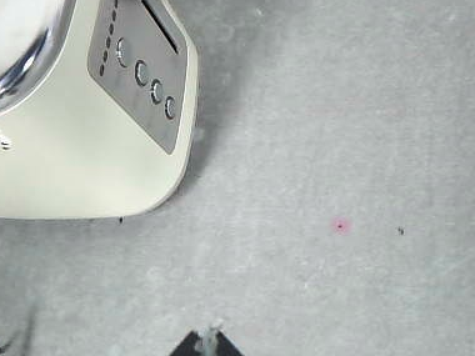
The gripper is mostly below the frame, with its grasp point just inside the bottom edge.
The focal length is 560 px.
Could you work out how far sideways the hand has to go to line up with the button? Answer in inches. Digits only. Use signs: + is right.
-1.8
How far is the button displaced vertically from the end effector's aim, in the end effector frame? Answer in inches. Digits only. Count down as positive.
-2.1
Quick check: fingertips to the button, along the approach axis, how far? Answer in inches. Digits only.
7.5
